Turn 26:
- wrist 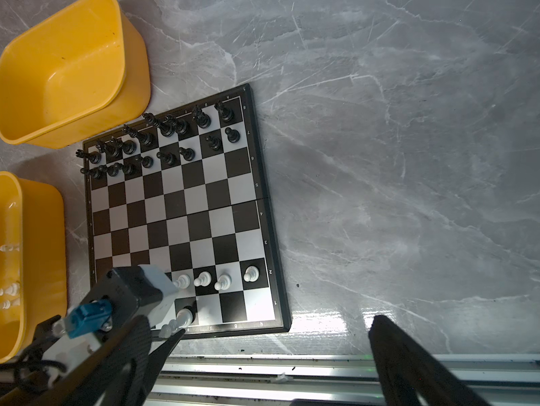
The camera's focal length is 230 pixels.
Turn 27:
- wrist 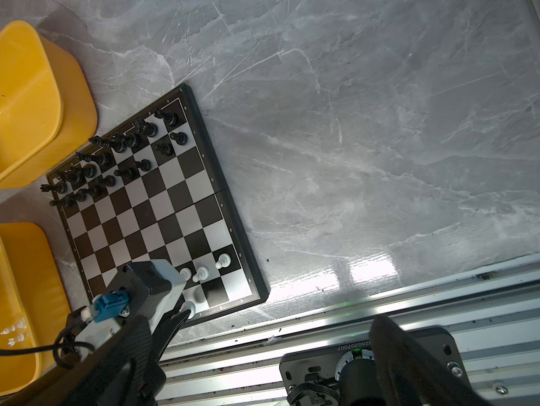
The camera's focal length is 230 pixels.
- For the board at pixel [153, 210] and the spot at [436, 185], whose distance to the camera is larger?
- The board at pixel [153, 210].
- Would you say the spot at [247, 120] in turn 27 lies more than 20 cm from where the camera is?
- Yep.
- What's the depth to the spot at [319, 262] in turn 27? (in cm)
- About 28.6 cm.
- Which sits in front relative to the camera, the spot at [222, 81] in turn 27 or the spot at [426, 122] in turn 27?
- The spot at [426, 122] in turn 27.
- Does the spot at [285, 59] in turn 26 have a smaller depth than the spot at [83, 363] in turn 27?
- Nope.
